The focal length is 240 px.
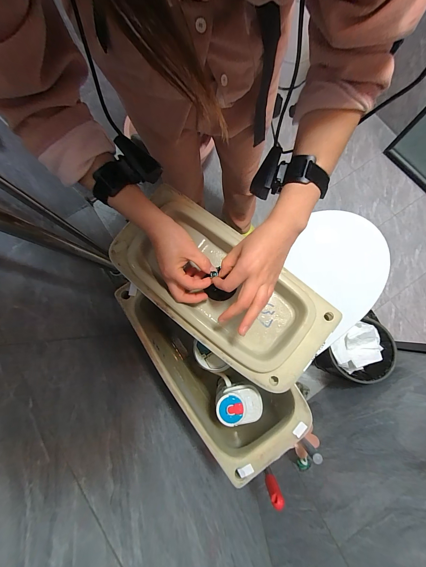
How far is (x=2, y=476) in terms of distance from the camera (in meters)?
0.178

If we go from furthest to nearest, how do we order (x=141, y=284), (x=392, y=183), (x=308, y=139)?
(x=392, y=183) → (x=141, y=284) → (x=308, y=139)

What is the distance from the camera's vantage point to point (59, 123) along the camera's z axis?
298 mm

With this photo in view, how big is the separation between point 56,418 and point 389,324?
1.335 m

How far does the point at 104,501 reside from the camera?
0.245 metres

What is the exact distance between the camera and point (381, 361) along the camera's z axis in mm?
880

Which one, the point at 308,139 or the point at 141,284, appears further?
the point at 141,284

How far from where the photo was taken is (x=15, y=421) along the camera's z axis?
21.3 centimetres

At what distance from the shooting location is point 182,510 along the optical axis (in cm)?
35.3

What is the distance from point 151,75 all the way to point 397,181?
4.676 feet

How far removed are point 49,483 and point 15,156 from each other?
895 millimetres

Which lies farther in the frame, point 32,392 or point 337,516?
point 337,516

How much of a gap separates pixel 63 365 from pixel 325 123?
461 millimetres

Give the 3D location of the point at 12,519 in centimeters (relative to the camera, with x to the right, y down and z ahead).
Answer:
(-14.1, 16.5, 16.9)

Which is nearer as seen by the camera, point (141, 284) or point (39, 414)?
point (39, 414)

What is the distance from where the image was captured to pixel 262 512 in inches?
26.44

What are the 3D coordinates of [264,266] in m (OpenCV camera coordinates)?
(0.070, -0.022, 0.326)

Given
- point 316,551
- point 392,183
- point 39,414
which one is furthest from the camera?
point 392,183

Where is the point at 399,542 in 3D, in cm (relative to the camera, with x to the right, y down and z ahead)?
(32.8, 45.7, 42.4)

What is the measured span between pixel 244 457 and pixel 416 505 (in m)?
0.377

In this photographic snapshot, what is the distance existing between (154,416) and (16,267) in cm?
34.6

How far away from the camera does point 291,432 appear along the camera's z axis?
1.274 feet

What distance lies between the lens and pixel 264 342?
40.1cm
